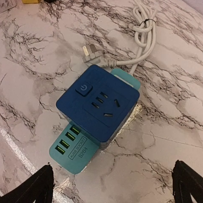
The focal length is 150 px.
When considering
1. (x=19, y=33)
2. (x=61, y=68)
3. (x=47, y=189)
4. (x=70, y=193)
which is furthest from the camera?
(x=19, y=33)

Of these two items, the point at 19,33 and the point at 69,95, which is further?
the point at 19,33

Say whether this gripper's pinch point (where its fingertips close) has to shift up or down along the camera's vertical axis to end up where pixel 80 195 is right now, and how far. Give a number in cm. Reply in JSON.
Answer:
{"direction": "down", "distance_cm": 8.1}

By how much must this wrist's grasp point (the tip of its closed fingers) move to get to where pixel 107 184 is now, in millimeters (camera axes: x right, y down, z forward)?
(0, 67, 89)

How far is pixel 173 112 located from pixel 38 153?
22.4 cm

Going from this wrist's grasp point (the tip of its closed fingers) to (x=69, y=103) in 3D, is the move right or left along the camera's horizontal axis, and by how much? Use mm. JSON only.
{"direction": "left", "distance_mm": 36}

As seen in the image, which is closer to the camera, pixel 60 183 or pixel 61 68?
pixel 60 183

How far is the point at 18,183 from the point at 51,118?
116 mm

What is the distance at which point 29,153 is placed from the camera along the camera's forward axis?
0.19 metres

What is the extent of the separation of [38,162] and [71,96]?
0.13 meters

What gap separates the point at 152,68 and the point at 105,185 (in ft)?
0.70

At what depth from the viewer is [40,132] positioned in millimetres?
205

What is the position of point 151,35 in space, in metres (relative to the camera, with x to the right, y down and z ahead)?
(0.091, -0.121, 0.239)

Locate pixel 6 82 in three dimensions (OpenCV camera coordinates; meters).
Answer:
(-0.177, -0.035, 0.232)

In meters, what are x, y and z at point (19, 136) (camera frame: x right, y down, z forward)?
(-0.128, 0.055, 0.200)

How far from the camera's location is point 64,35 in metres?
0.28

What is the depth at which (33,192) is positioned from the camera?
0.07m

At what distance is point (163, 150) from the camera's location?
204 millimetres

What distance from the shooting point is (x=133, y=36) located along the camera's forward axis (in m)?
0.28

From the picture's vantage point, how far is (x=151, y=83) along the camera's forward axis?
0.801 feet

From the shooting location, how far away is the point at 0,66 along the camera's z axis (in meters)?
0.24

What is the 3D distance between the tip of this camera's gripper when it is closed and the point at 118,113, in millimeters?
52

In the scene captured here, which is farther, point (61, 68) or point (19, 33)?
point (19, 33)

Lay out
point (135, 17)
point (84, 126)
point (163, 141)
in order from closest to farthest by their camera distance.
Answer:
point (84, 126) → point (163, 141) → point (135, 17)

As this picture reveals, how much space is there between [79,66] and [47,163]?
0.540 feet

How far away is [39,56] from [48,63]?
0.03 metres

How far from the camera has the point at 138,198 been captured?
0.18 meters
